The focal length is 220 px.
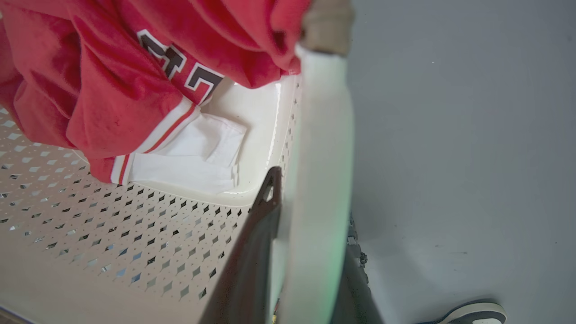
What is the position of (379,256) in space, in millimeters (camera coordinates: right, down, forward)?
(220, 228, 523)

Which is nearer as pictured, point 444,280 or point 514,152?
point 514,152

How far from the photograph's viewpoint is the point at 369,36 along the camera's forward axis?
389 millimetres

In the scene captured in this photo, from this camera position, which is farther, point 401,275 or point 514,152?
point 401,275

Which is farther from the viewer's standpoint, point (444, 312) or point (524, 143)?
point (444, 312)

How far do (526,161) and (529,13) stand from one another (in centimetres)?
26.3

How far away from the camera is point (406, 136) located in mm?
436

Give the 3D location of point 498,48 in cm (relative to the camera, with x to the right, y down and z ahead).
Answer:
(37.0, -19.5, 36.9)

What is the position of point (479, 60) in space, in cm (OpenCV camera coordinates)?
(34.2, -17.6, 38.0)

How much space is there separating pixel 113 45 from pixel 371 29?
1.250 ft

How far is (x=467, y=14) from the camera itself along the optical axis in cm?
36.0

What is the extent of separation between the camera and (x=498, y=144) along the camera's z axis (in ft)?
1.344

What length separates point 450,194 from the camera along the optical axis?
0.452 meters

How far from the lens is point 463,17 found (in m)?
0.362

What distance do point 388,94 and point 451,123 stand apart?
13.5 centimetres

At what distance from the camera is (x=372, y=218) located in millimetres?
493

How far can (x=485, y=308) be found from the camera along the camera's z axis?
479 millimetres

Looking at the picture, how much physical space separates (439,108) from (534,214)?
0.311 metres

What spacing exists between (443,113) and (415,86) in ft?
0.246

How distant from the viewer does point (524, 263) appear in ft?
1.558

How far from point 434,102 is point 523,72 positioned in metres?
0.157
